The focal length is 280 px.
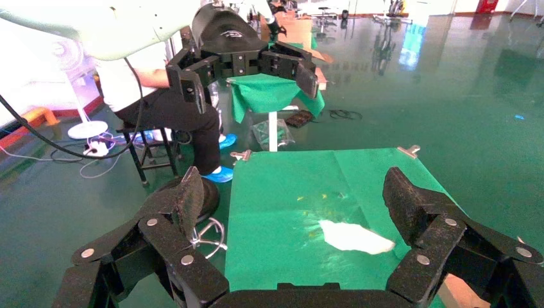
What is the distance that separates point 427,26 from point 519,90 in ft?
9.706

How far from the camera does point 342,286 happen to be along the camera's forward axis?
542mm

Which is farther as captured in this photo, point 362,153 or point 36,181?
point 36,181

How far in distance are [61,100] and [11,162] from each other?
0.722 metres

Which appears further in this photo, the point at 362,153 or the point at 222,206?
the point at 222,206

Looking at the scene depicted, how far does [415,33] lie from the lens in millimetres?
5051

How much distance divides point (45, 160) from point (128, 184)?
0.840 meters

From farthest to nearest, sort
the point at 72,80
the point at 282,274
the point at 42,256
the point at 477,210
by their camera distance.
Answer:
the point at 72,80
the point at 477,210
the point at 42,256
the point at 282,274

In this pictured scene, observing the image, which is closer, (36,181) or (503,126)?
(36,181)

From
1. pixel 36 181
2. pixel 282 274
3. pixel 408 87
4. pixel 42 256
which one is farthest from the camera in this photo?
pixel 408 87

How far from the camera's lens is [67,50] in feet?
7.633

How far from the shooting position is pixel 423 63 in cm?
382.9

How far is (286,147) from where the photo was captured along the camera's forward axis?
2164mm

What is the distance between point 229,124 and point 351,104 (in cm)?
126.6

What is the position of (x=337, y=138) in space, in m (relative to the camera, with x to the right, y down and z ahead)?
(0.526, -0.156, 2.303)

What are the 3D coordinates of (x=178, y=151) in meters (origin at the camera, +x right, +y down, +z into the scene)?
(-0.720, -0.041, 2.100)

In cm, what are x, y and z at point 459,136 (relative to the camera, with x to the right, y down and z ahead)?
(155.2, -17.5, 232.7)

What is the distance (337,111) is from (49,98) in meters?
2.682

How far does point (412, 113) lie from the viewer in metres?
2.661

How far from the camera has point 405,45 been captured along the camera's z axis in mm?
4433

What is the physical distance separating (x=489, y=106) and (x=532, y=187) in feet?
4.241

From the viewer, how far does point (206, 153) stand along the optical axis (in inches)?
67.52

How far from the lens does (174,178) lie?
193.5cm
